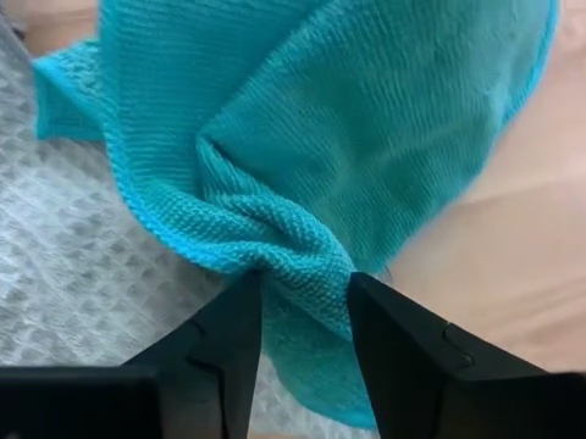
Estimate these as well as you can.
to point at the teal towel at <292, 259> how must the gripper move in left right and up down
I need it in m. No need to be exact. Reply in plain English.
It needs 0.01m left and 0.01m up.

